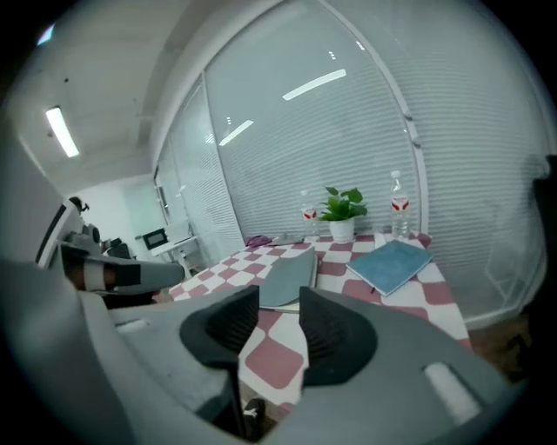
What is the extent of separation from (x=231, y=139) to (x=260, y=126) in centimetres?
26.1

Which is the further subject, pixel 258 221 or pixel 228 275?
pixel 258 221

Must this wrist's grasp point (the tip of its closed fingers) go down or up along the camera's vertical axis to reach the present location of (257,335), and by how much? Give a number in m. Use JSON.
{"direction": "down", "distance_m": 0.165}

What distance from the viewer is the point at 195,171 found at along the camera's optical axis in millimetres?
1182

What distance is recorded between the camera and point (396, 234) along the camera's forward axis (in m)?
0.37

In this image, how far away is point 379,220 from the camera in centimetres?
48.2

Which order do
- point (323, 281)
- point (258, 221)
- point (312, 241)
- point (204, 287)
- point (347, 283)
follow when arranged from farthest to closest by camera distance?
point (258, 221) > point (312, 241) > point (204, 287) > point (323, 281) > point (347, 283)

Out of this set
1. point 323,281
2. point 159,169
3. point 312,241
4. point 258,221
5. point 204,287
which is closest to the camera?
point 323,281

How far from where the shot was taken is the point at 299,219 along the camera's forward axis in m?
0.70

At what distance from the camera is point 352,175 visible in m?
0.50

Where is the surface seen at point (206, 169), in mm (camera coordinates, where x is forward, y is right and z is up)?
(1049, -641, 456)

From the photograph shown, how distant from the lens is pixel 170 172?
170.0 centimetres

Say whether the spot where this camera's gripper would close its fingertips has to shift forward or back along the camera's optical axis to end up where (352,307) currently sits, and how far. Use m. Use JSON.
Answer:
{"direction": "back", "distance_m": 0.045}

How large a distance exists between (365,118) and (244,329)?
2.287ft

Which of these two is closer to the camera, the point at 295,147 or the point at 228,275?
the point at 228,275

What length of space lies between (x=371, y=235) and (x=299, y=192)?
0.39 meters

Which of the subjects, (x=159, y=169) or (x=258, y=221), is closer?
(x=258, y=221)

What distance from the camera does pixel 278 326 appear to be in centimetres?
21.5

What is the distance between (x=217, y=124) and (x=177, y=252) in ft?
5.28

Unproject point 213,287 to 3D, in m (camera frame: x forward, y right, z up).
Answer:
(0.397, -0.222, -0.227)

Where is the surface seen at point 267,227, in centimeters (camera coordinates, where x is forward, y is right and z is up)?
(85.2, -7.2, -4.2)

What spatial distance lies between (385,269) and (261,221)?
72.1cm

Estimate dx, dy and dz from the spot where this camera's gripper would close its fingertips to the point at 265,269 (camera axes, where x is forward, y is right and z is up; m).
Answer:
(0.344, -0.041, -0.121)

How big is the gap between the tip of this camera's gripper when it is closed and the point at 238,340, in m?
0.05

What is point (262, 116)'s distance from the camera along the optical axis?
630mm

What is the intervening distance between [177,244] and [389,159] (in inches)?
83.65

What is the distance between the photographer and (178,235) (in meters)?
1.52
